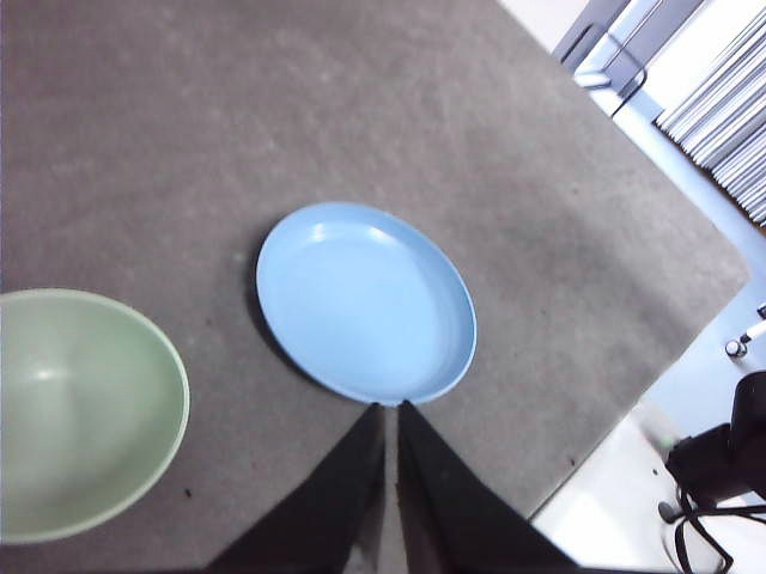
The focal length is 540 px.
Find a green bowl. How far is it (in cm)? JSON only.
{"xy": [93, 382], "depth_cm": 34.9}
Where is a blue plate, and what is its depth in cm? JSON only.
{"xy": [365, 304], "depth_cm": 47.4}
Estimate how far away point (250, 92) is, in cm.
58.2
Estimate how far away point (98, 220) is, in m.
0.414
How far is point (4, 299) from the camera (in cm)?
29.9
